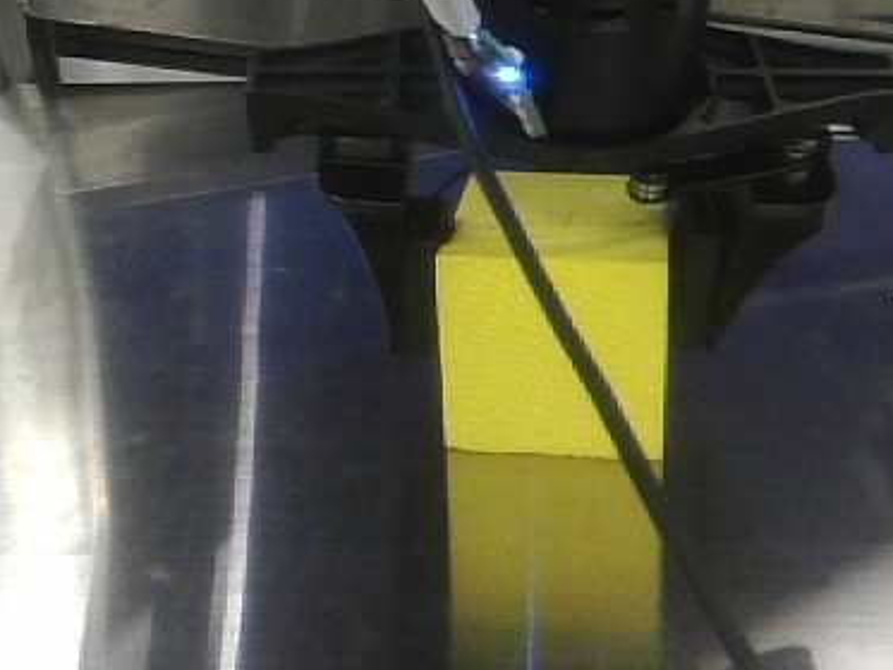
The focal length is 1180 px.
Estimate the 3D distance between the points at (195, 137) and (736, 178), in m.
0.462
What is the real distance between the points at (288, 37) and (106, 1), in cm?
10.3
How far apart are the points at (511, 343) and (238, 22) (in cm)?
40.4
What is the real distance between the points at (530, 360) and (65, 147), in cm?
46.4
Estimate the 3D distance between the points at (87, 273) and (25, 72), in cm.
13.8
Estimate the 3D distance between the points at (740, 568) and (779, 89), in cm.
14.7
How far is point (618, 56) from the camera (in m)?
0.255
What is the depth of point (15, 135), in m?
0.672
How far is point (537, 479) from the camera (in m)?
0.324
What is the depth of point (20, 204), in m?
0.683
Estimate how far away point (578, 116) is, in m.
0.265
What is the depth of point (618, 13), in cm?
24.8
